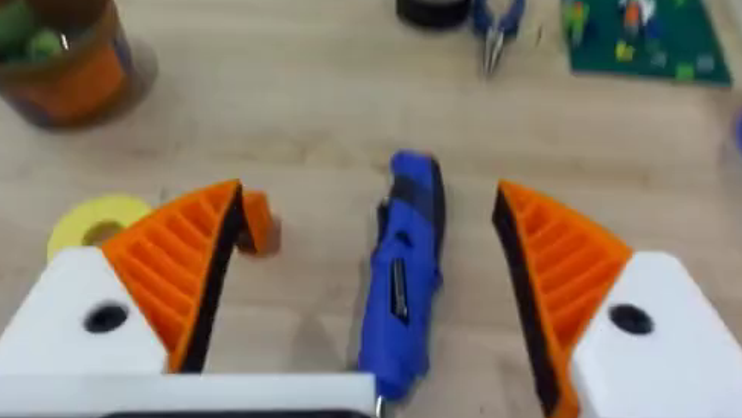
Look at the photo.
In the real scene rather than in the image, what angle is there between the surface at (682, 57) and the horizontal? 1°
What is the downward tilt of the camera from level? 60°
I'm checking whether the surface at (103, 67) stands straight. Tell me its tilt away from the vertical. 8°
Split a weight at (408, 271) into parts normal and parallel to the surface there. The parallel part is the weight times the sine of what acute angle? 15°
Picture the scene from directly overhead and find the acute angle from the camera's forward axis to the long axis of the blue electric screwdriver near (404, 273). 4°
